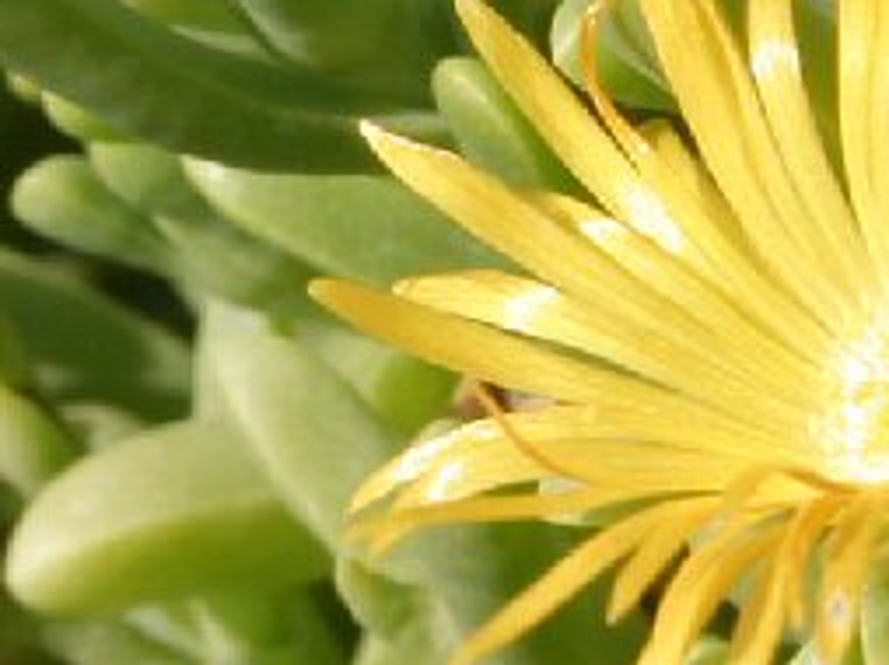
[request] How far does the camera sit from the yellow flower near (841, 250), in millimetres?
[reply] 230 mm.
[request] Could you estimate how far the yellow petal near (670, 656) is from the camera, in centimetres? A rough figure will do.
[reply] 20 cm.
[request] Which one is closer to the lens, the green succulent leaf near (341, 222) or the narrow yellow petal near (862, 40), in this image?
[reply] The narrow yellow petal.
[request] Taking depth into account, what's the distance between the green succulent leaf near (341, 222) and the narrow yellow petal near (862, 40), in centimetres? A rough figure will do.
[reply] 4 cm.
